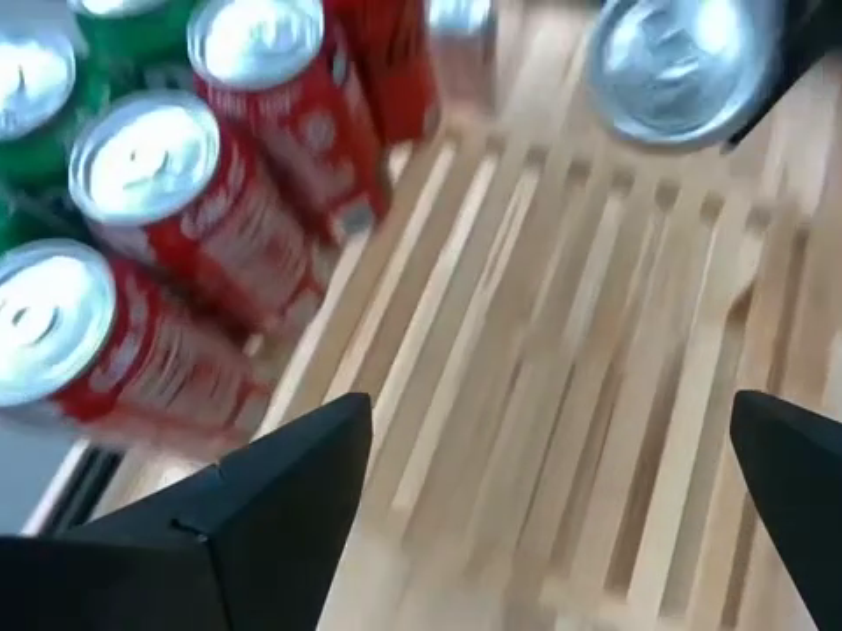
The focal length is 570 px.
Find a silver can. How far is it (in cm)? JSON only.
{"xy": [683, 58], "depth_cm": 19.5}
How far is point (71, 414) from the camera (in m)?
0.182
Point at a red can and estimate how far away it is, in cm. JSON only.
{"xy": [278, 81], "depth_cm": 21.5}
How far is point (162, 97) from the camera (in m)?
0.211
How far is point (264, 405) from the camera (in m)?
0.281
